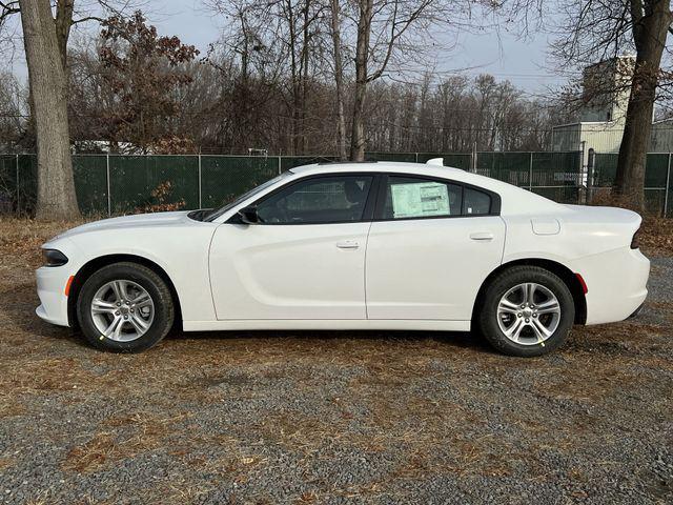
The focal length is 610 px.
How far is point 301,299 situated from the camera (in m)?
4.83

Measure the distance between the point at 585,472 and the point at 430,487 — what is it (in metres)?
0.82

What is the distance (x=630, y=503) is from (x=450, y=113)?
46887 mm

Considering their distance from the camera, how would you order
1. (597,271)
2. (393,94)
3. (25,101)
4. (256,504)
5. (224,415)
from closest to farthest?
(256,504)
(224,415)
(597,271)
(393,94)
(25,101)

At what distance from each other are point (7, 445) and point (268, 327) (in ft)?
6.72

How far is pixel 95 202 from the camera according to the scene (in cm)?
1748

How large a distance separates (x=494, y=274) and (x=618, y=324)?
1.87 m

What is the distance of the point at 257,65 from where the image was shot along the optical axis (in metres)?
24.4

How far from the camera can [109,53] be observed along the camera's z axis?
2122 cm

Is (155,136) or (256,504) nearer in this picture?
(256,504)

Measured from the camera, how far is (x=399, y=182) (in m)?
4.99

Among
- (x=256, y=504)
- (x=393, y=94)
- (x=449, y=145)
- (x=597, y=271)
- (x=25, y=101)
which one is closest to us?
(x=256, y=504)

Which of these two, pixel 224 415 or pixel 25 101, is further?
pixel 25 101

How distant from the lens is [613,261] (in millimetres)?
4812

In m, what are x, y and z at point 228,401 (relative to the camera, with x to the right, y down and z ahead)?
(-0.70, 0.97, 3.98)

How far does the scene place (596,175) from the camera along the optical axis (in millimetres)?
19406

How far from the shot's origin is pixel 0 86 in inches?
1206

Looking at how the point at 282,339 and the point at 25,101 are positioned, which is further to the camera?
the point at 25,101

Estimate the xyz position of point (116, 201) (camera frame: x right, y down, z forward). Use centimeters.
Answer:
(-634, -147, 1759)

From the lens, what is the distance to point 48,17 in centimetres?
1331

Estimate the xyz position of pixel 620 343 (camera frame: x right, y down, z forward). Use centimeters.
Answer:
(245, 79, 528)

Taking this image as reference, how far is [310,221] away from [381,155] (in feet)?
47.6

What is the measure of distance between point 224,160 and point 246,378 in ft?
47.8
